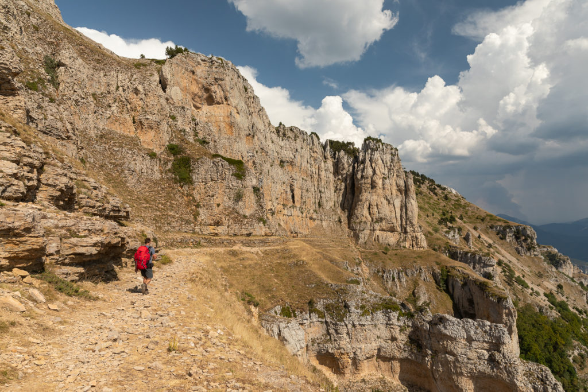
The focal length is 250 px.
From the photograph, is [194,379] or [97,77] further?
[97,77]

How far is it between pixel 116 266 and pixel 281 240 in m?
31.0

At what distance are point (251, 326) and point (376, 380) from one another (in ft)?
94.7

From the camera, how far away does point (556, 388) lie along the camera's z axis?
26.8 m

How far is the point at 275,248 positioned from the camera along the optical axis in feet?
128

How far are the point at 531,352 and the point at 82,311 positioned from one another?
77180mm

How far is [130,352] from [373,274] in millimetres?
62201

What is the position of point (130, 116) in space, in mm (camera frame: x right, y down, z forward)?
(-21993, -10631, 34031)

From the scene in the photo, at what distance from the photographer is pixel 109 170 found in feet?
95.0

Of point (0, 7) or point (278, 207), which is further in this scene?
point (278, 207)

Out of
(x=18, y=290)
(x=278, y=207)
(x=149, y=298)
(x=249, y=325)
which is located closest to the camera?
(x=18, y=290)

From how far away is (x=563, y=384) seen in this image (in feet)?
160

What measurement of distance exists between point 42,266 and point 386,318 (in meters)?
36.0

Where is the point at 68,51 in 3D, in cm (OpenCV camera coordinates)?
(-2585, -1660, 2909)

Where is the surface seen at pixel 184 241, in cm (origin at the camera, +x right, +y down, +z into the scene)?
(-1227, 513, 2831)

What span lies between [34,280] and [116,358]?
4716mm

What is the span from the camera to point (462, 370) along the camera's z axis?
30.7 m

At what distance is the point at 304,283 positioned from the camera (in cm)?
3306

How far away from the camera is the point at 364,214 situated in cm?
7994

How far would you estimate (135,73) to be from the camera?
120 ft

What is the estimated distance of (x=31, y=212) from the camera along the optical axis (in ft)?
28.9

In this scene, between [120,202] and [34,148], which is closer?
[34,148]

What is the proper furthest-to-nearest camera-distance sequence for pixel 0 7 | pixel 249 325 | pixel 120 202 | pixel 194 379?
pixel 0 7, pixel 120 202, pixel 249 325, pixel 194 379
